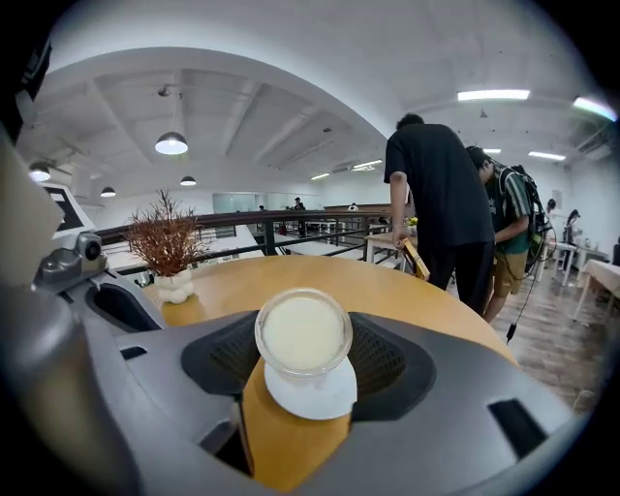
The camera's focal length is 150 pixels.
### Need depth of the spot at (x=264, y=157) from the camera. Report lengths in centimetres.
It's 524 cm away.

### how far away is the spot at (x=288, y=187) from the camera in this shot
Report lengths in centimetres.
Approximately 639 cm.

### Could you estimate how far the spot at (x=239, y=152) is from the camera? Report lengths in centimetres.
Estimated at 477 cm.

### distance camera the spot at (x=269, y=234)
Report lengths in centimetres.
Approximately 100 cm.

